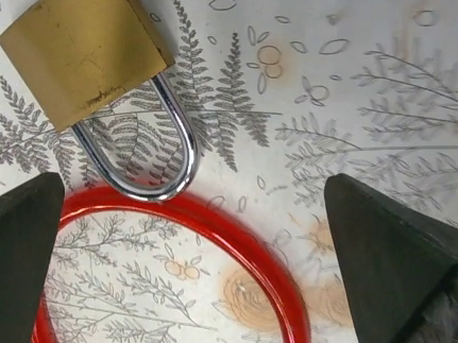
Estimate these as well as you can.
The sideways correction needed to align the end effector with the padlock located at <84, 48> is 4.4 centimetres left.
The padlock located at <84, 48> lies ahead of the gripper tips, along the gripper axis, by 6.1 centimetres.
